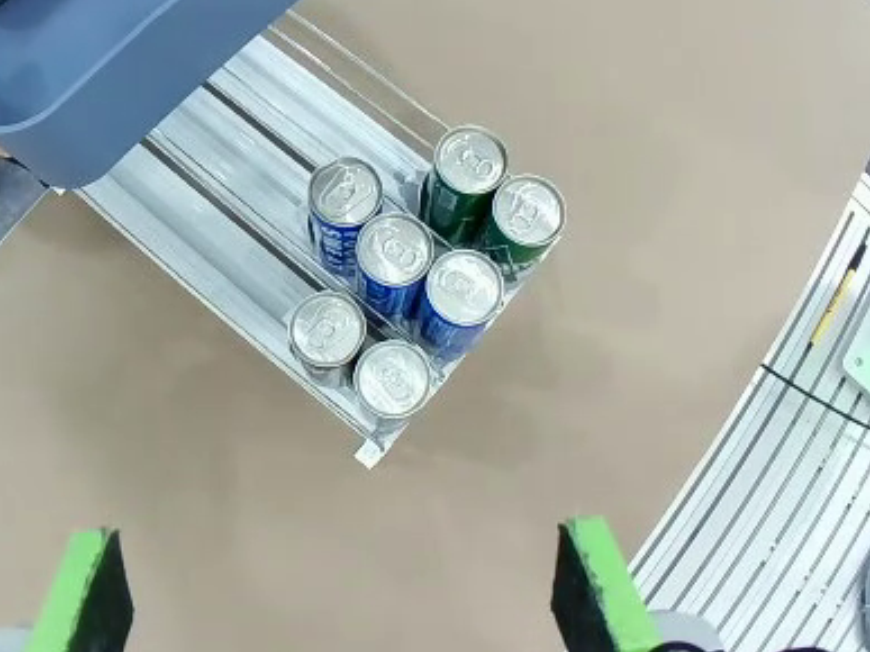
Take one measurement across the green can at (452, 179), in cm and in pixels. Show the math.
Physical size ≈ 4.3 cm
Endpoints: (432, 171), (490, 196)
Size in pixels = sqrt((490 - 432)^2 + (196 - 171)^2) = 63 px
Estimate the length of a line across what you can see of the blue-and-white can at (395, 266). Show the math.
Physical size ≈ 4.7 cm
Endpoints: (356, 250), (422, 277)
Size in pixels = sqrt((422 - 356)^2 + (277 - 250)^2) = 71 px
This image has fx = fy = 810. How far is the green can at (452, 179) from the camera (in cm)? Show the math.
Distance = focal length * physical size / size in pixels = 810 * 4.3 / 63 = 55.3 cm
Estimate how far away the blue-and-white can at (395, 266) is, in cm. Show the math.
Distance = focal length * physical size / size in pixels = 810 * 4.7 / 71 = 53.6 cm
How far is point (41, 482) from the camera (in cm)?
63.3
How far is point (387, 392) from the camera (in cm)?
52.7
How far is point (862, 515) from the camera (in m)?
0.751
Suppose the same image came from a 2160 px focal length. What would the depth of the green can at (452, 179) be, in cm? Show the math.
Distance = focal length * physical size / size in pixels = 2160 * 4.3 / 63 = 147.4 cm
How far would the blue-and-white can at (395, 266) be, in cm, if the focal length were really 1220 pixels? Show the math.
Distance = focal length * physical size / size in pixels = 1220 * 4.7 / 71 = 80.8 cm
